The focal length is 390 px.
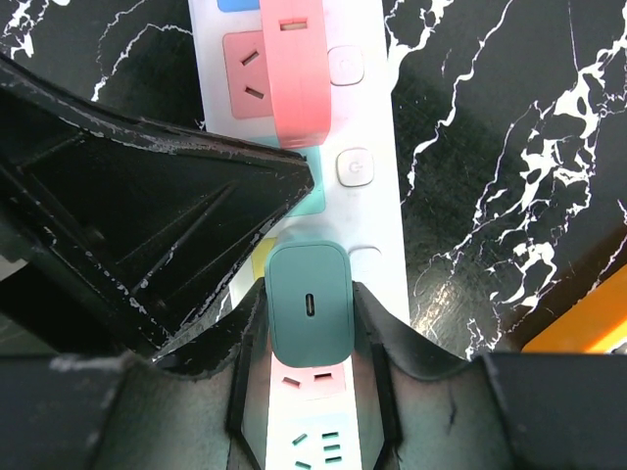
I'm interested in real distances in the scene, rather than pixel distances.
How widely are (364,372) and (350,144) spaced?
10.6cm

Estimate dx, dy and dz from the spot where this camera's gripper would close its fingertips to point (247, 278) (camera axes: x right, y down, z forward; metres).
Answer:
(-0.031, -0.001, 0.028)

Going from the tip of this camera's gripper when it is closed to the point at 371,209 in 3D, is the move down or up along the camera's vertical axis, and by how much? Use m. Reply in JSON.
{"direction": "up", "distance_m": 0.033}

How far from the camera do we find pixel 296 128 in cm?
13.6

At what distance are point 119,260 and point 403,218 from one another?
148mm

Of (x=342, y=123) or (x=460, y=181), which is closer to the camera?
(x=342, y=123)

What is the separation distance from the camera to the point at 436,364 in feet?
0.231

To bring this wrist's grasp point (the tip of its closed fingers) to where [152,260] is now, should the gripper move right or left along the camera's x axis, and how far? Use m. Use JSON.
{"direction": "left", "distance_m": 0.046}

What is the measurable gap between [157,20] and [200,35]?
0.045 m

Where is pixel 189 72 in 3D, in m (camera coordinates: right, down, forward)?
(-0.063, -0.081, 0.187)

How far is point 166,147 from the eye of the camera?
0.329 ft

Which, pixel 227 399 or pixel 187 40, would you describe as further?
pixel 187 40

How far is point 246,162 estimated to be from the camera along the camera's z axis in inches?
4.96

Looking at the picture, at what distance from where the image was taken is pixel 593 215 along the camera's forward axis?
0.217 meters

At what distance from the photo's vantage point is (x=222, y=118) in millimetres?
157

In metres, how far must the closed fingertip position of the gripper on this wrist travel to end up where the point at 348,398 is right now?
0.071

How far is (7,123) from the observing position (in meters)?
0.076

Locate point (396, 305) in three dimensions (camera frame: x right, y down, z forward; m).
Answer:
(0.038, 0.032, 0.186)

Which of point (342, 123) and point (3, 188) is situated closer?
point (3, 188)

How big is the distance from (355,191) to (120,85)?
4.96 inches

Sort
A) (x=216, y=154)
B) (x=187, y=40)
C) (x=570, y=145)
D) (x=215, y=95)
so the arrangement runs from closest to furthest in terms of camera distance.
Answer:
(x=216, y=154) → (x=215, y=95) → (x=187, y=40) → (x=570, y=145)

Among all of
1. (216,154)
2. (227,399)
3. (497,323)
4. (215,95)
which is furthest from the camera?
(497,323)

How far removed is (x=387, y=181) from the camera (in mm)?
173

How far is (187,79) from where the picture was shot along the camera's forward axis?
187mm

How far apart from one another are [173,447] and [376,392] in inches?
1.52

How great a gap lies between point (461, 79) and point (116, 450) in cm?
21.1

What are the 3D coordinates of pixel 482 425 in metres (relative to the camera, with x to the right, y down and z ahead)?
(0.015, 0.017, 0.035)
